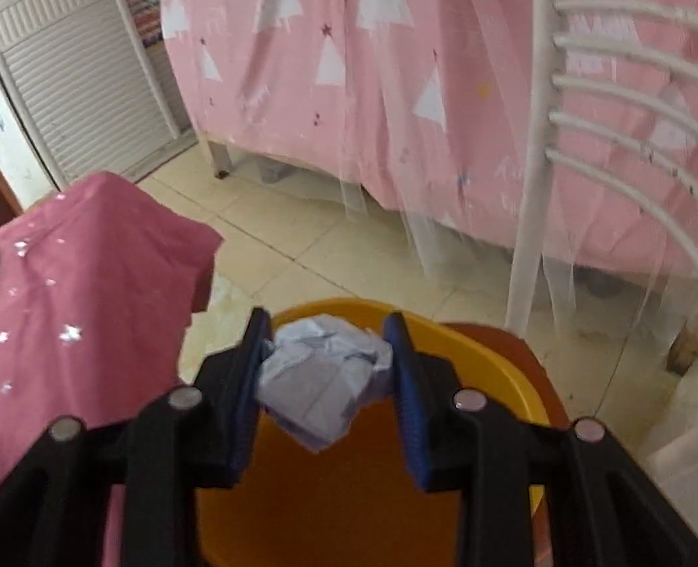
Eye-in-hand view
**How far does point (144,39) lie from the point of view of this shot (mm)? Leave out the unit.**
1673

**What's the camera's distance to point (655,124) (mm)? Leave out the unit.**
545

**What's the range from the camera to point (163,57) (mm)? Leave out the unit.**
1808

**Who is nearer to the camera, point (458,64) or point (261,195)?**
point (458,64)

**please estimate depth for point (634,201)
(Unit: mm) Leave out the unit.**
257

**please estimate depth for point (608,27)
(Unit: mm) Leave out the unit.**
560

